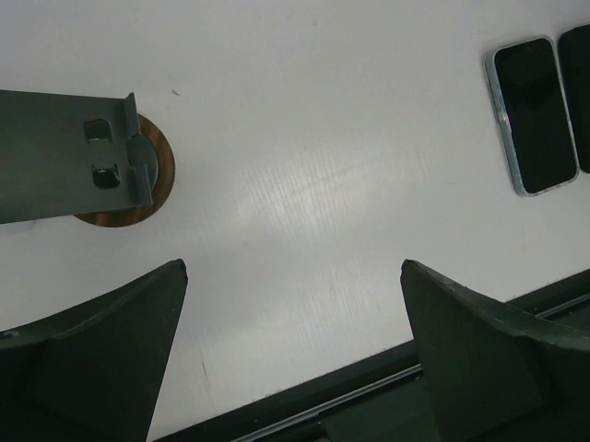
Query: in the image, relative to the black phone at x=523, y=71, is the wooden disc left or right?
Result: Left.
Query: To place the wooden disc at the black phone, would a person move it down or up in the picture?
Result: Up.
